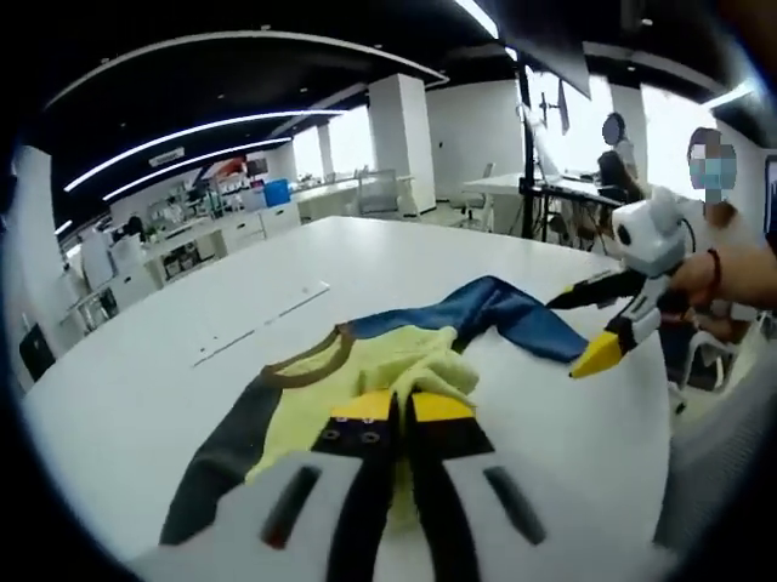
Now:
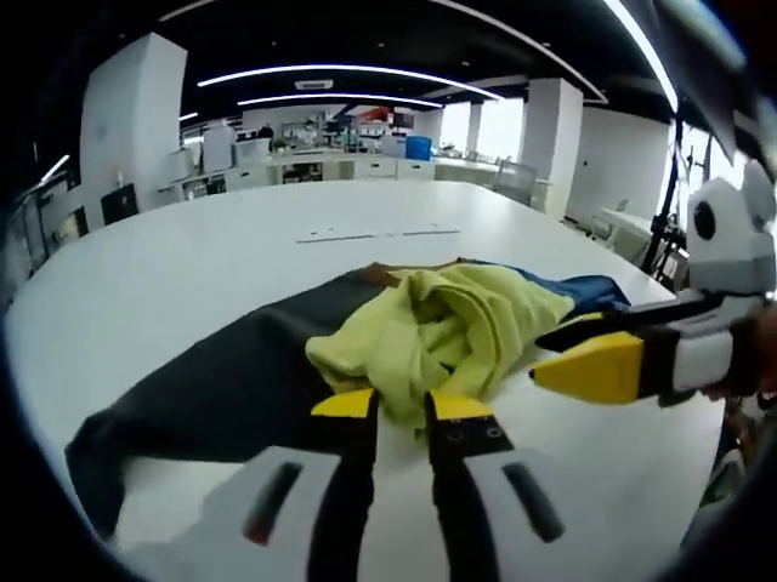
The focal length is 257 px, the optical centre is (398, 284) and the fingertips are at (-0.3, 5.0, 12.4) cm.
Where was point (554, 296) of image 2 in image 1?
[436, 333]
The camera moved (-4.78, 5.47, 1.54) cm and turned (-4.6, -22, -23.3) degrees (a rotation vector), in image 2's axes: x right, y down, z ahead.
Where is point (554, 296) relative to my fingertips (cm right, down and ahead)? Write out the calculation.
In image 1: (436, 333)
Lens distortion: significant, but it mostly cancels in the depth
With the camera's turn undone = (436, 333) rotated by (4.6, 22, 23.3) degrees = (522, 351)
Disparity in y = 351 - 296 = 55 px
Pixels from centre = 351 - 284 = 67 px
Depth = (focal length * move down - pixels from centre * move ahead) / disparity = (257 * 5.47 - 67 * 1.54) / 55 = (1405.79 - 103.18) / 55 = 1302.61 / 55 = 23.7 cm
Right of the camera ≈ 16.5 cm
Down from the camera ≈ 1.3 cm
Offset = (right, down, depth) - fingertips = (16.5, 1.3, 23.7) - (-0.3, 5.0, 12.4) = (16.8, -3.7, 11.3) cm
Between the fingers? no
